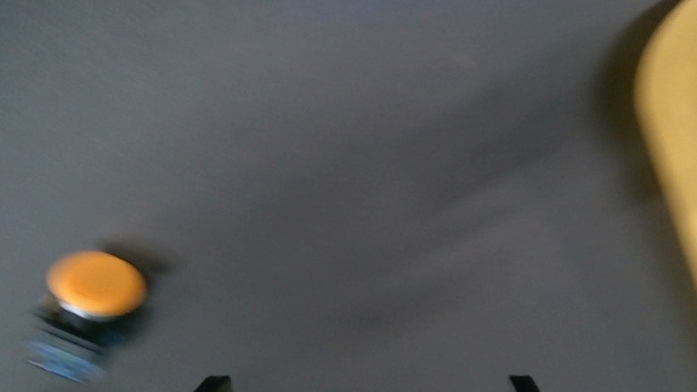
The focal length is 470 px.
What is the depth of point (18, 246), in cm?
26.5
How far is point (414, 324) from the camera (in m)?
0.290
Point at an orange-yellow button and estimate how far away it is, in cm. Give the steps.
Location: (92, 280)
Edges: (84, 312), (109, 254)
Apparent span = √((109 − 84)² + (312 − 254)²) = 63 px
True span ≈ 3.4 cm
Distance from the camera = focal length × true span / apparent span = 470 × 3.4 / 63 = 25.4 cm
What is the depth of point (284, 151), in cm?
23.4
